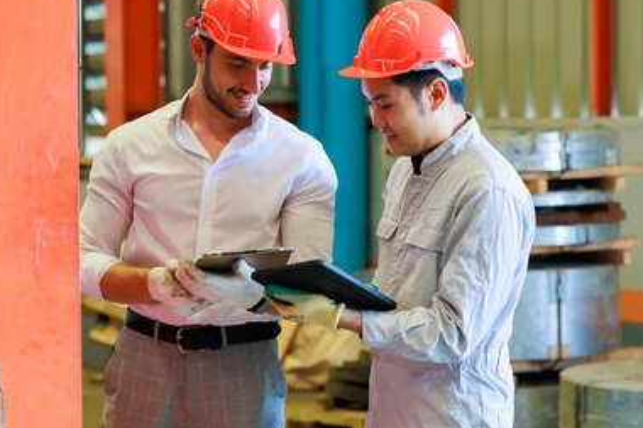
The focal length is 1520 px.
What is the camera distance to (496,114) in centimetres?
1088

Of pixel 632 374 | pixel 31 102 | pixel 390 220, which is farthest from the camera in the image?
pixel 632 374

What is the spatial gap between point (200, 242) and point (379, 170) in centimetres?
732

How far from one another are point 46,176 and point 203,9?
1023mm

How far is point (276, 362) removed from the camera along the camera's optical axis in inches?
164

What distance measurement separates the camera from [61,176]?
131 inches

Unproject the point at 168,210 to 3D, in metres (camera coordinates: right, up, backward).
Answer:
(-0.41, 0.01, -4.12)

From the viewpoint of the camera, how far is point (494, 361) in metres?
3.71

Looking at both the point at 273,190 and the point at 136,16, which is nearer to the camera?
the point at 273,190

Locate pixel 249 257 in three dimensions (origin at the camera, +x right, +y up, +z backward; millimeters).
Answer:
(-171, -105, -3626)

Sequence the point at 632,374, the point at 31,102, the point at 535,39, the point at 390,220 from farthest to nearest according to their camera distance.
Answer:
the point at 535,39
the point at 632,374
the point at 390,220
the point at 31,102

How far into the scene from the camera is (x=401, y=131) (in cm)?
376

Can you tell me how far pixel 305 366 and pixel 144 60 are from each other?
2.87 meters

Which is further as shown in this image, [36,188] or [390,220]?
[390,220]

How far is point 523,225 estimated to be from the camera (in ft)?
12.2

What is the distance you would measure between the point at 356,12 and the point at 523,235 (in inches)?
305

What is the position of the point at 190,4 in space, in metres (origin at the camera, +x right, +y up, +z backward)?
(-1.00, 1.59, -11.55)

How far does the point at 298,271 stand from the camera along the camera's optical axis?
11.4 ft

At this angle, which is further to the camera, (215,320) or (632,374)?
(632,374)

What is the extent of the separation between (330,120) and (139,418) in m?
7.26

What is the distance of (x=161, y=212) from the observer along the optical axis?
13.5ft

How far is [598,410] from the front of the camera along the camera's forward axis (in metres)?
6.77

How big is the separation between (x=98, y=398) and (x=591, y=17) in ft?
14.1
